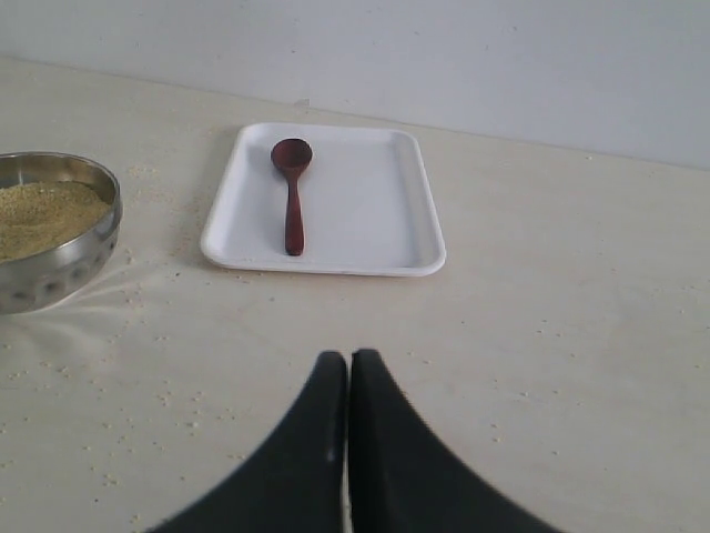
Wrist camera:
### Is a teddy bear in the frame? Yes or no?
No

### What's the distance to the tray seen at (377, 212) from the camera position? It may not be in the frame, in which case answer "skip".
~497 millimetres

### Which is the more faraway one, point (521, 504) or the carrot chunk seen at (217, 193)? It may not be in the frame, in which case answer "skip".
skip

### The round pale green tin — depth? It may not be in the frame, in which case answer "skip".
skip

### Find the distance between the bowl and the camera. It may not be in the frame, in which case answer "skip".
~327 millimetres

